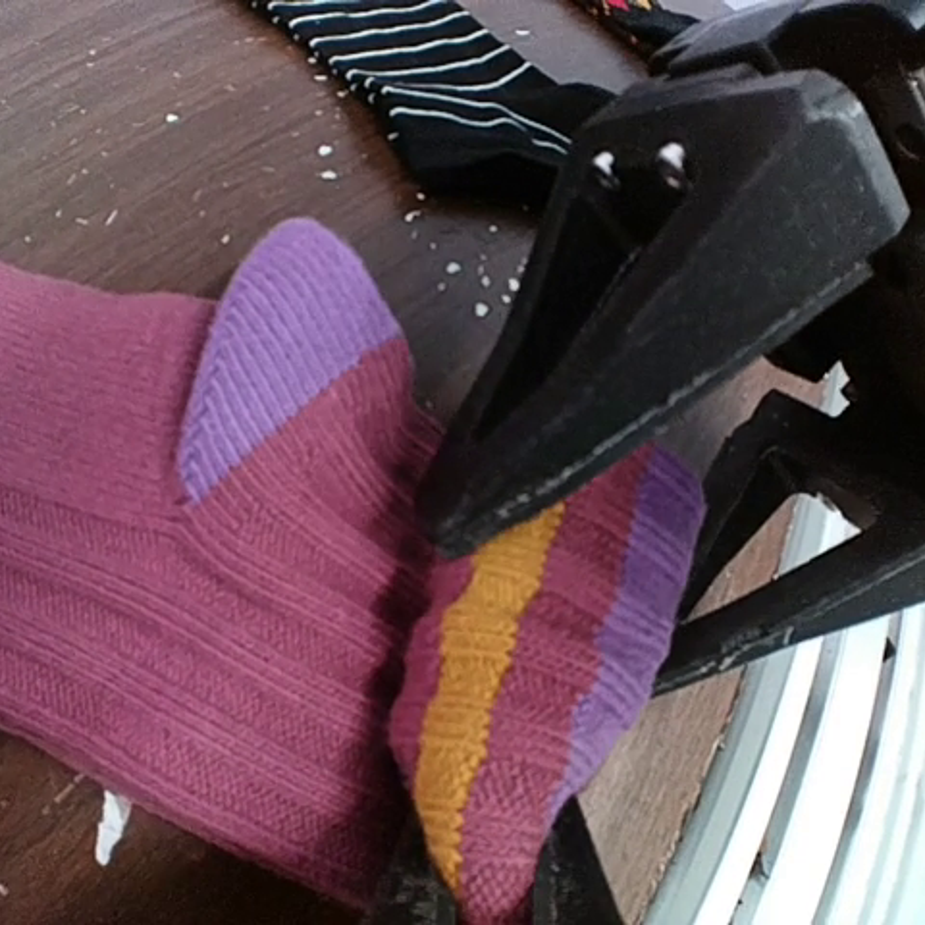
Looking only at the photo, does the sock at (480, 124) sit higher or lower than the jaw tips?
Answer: higher
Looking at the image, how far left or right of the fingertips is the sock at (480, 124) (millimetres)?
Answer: left by 5
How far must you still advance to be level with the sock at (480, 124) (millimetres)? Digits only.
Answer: 133
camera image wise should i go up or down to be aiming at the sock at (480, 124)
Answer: up
